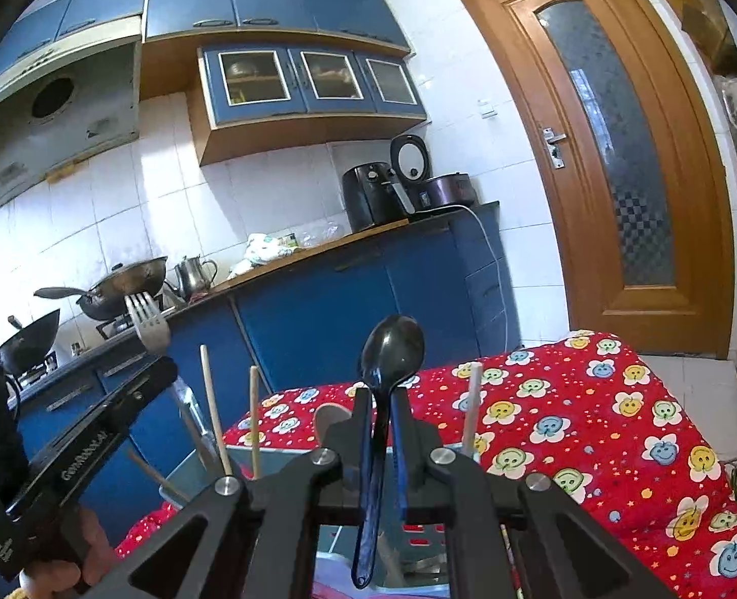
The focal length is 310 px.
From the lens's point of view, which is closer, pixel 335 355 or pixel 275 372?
pixel 275 372

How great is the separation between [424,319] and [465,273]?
0.983 ft

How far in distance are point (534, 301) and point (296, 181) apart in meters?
1.267

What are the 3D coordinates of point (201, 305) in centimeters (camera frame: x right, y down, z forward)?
(-38.0, 1.0, 63.5)

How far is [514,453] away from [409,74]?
1.783 m

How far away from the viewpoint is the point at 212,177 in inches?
43.23

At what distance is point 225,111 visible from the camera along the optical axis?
32.90 inches

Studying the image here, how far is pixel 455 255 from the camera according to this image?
3.857 ft

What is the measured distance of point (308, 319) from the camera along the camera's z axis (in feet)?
2.616

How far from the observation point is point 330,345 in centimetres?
83.4

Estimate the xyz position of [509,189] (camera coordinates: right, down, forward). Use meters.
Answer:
(0.651, -0.522, 1.287)

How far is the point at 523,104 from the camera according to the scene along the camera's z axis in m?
1.034

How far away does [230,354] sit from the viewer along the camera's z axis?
673mm

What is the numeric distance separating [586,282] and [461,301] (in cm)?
59.2

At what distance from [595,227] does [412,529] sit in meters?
1.328

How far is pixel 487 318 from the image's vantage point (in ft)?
4.271

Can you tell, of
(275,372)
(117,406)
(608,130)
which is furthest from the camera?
(608,130)

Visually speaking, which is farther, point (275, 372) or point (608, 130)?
point (608, 130)

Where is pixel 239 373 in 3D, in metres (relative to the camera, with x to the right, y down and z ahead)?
(-0.308, 0.173, 0.683)

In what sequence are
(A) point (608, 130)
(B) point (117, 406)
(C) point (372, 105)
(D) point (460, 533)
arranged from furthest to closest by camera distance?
(C) point (372, 105) → (A) point (608, 130) → (B) point (117, 406) → (D) point (460, 533)

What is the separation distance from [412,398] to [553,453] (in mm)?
195

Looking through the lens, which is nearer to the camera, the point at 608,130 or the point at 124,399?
the point at 124,399

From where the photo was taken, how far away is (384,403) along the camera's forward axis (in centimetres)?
11.3
